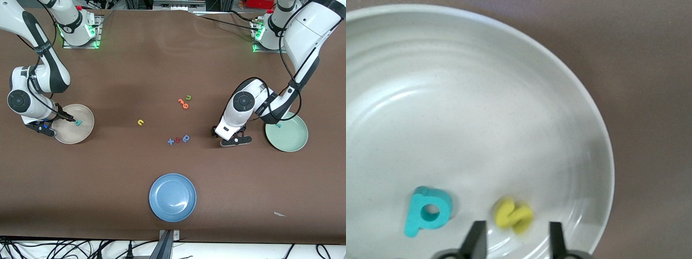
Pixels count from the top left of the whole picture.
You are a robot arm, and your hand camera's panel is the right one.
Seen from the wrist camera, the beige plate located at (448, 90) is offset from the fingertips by 3.7 cm to the left.
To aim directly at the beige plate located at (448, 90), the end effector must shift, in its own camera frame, up.
